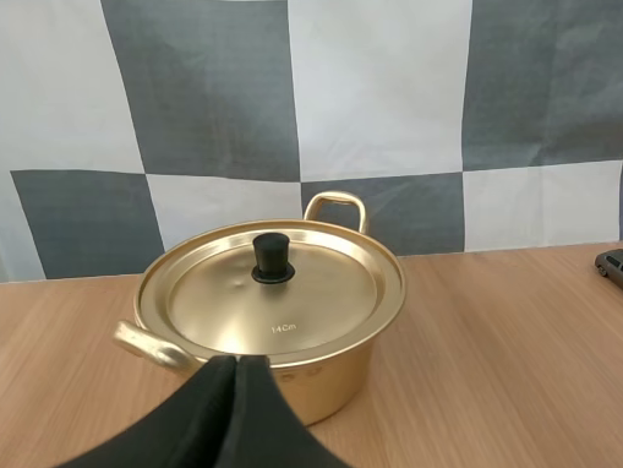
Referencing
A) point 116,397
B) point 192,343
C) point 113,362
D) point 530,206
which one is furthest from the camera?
point 530,206

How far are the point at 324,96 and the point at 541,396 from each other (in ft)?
0.967

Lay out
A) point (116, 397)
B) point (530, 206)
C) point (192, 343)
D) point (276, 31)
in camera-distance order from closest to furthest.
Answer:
point (192, 343) < point (116, 397) < point (276, 31) < point (530, 206)

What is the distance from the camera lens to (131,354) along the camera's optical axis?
0.349 m

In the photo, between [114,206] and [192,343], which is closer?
[192,343]

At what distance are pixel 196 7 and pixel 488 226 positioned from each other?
1.097 feet

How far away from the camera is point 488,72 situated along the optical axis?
43.8cm

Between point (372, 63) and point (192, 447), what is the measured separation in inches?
16.11

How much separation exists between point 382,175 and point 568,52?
7.64 inches

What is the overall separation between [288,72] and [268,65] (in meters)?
0.018

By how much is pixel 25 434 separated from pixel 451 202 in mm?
395

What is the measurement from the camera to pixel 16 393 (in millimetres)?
315

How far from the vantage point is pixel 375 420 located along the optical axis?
0.287 m

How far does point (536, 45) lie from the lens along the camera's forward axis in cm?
43.3

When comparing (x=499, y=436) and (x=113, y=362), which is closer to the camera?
(x=499, y=436)

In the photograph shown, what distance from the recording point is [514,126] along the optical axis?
45.5cm

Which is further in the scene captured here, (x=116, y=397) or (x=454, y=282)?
(x=454, y=282)

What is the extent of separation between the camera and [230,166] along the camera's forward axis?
1.475 feet

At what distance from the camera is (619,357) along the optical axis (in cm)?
33.1

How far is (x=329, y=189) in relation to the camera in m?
0.450

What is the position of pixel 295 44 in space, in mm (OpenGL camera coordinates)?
(-14, 165, -423)

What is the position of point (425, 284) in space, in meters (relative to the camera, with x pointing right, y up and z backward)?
(0.100, -0.045, -0.423)

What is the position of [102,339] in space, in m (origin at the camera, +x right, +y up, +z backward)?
(-0.166, -0.084, -0.367)
